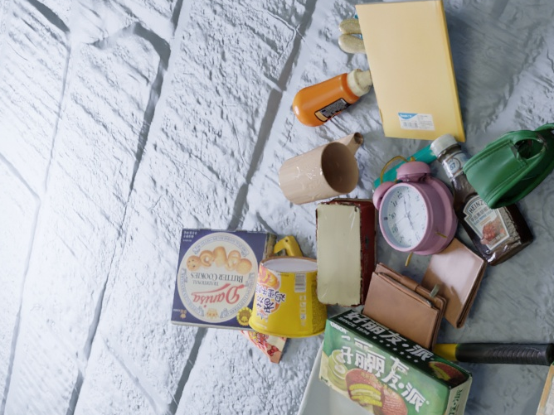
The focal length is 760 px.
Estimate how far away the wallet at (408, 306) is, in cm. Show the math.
Edge pixels: (369, 284), (440, 324)
Physical size ~ 12.3 cm
Size in pixels = sqrt((440 - 369)**2 + (324 - 284)**2) = 81 px
Depth = focal length * physical size / size in pixels = 760 * 12.3 / 81 = 115.4 cm
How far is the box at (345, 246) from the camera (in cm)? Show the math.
Edge pixels: (345, 198), (345, 307)
Physical size ~ 17.4 cm
Size in pixels = 307 - 198 = 109 px
Depth = focal length * physical size / size in pixels = 760 * 17.4 / 109 = 121.3 cm
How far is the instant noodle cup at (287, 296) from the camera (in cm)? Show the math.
Edge pixels: (287, 256), (287, 337)
Physical size ~ 13.8 cm
Size in pixels = 337 - 256 = 81 px
Depth = focal length * physical size / size in pixels = 760 * 13.8 / 81 = 129.5 cm
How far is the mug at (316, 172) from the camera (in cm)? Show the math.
Edge pixels: (278, 175), (362, 143)
Physical size ~ 14.4 cm
Size in pixels = sqrt((362 - 278)**2 + (175 - 143)**2) = 90 px
Depth = focal length * physical size / size in pixels = 760 * 14.4 / 90 = 121.6 cm
